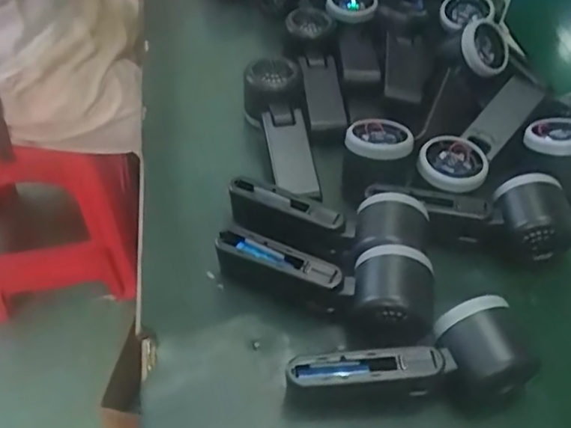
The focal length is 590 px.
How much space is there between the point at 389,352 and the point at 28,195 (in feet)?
3.533

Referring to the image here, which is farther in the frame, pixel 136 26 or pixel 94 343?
pixel 94 343

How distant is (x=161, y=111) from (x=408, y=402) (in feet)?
1.707

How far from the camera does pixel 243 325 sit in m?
0.448

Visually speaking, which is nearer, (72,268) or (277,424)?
(277,424)

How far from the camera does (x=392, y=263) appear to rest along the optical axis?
1.392 ft

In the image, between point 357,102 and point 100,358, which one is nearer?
point 357,102

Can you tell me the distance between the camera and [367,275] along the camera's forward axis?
1.386ft

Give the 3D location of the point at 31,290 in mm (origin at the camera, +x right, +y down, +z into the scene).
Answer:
(-513, 155, 1187)

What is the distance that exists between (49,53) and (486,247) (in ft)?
2.284

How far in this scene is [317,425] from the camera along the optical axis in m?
0.398

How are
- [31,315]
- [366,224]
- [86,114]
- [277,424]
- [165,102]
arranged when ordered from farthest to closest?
[31,315]
[86,114]
[165,102]
[366,224]
[277,424]

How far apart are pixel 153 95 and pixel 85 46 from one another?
0.248m

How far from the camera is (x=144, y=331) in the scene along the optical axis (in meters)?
0.436

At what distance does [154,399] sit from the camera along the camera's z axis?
1.292 ft

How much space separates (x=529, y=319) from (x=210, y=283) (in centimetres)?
24.8

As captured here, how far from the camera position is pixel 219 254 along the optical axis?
0.454 meters

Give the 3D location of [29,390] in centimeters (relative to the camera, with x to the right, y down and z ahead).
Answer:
(-52.3, 36.1, 120.0)

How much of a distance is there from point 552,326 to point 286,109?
0.965 ft

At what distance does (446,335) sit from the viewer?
0.400 m

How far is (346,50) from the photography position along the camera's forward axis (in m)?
0.634

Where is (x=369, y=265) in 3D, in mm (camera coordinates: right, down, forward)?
(61, 37, 426)

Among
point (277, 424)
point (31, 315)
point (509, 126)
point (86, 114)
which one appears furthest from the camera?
point (31, 315)
